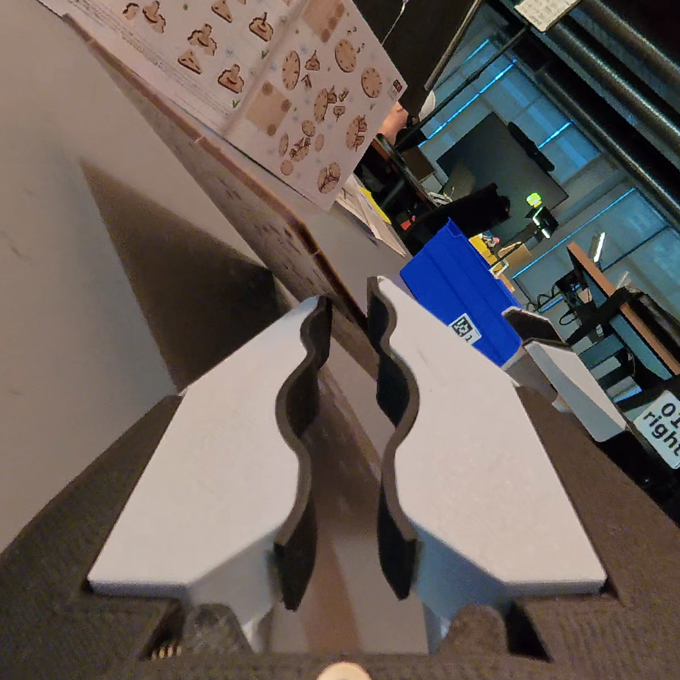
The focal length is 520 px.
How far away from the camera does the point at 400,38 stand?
57.1cm

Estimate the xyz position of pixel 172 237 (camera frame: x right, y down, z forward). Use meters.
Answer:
(-0.087, -0.054, 0.274)

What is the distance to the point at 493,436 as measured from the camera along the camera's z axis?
0.085 m

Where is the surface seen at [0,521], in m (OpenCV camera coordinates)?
(-0.079, 0.043, 0.123)

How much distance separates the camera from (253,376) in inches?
3.92

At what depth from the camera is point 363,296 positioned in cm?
51.2

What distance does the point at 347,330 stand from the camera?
0.176 meters

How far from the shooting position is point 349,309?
0.141 metres

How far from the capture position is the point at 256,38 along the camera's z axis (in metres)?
0.435

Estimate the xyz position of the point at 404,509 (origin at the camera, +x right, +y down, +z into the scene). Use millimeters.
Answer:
(9, 24, 73)

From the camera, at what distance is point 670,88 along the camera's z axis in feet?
15.073

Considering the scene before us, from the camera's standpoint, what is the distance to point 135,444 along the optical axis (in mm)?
85

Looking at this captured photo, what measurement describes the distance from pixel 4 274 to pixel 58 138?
0.358ft

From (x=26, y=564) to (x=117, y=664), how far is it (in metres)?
0.020
